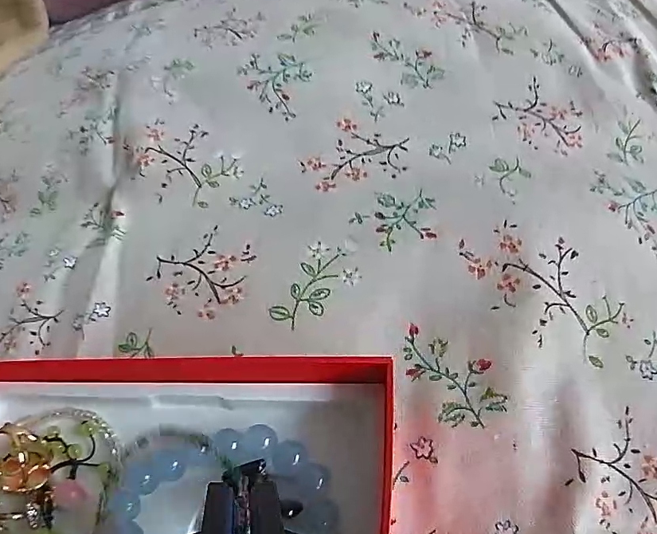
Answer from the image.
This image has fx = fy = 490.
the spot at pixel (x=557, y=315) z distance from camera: 20.1 cm
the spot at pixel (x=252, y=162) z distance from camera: 28.1 cm
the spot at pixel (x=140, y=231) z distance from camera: 26.8 cm
